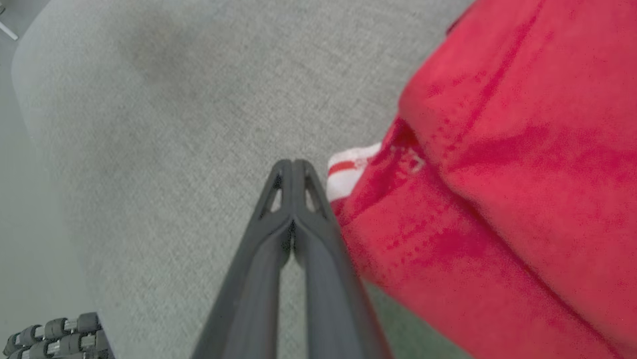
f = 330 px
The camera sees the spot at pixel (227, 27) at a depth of 7.1 inches.
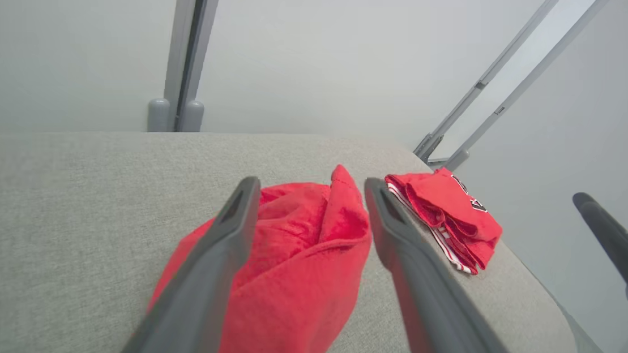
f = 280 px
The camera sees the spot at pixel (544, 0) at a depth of 34.1 inches.
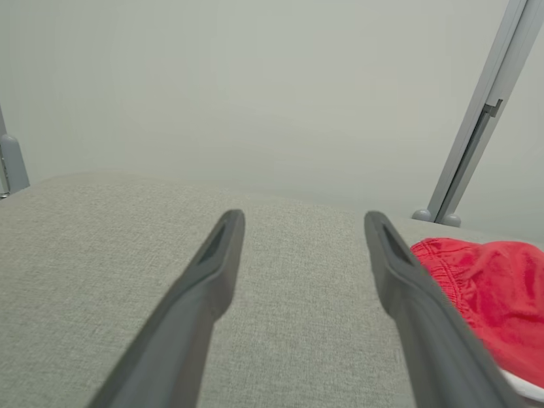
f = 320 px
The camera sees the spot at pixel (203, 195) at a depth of 16.3 inches.
